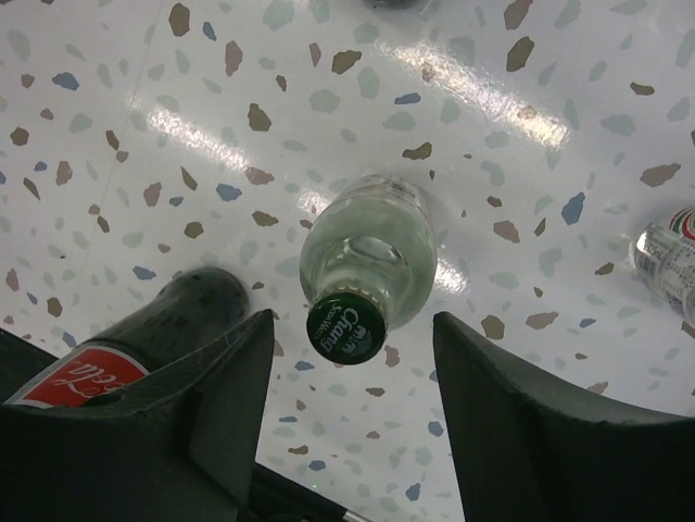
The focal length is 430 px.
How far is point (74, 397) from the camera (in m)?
0.18
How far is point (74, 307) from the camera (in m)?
0.36
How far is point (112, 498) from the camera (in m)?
0.06
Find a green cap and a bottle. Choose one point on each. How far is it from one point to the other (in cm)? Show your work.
Green cap: at (345, 326), depth: about 14.1 cm
Bottle: at (367, 265), depth: about 15.8 cm
Gap in the image plane: about 2.1 cm
Depth gap = 15.8 - 14.1 = 1.7 cm
Straight-line distance = sqrt(gap in the image plane^2 + depth gap^2) = sqrt(2.1^2 + 1.7^2) = 2.7 cm
